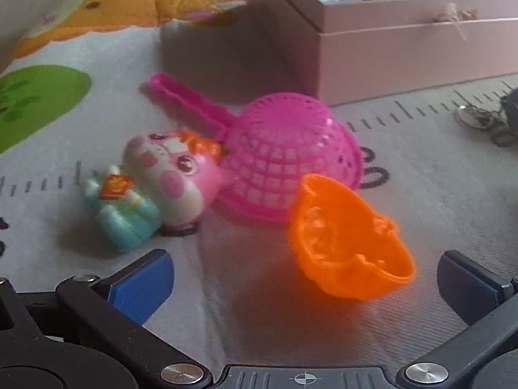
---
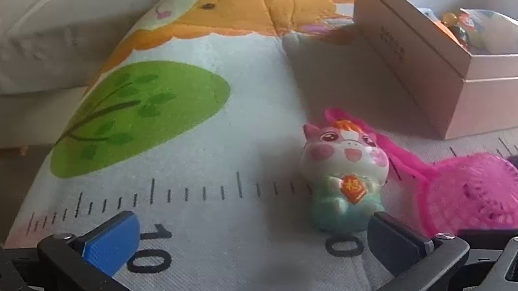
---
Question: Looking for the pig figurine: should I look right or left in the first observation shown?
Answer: left

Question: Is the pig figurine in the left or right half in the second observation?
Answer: right

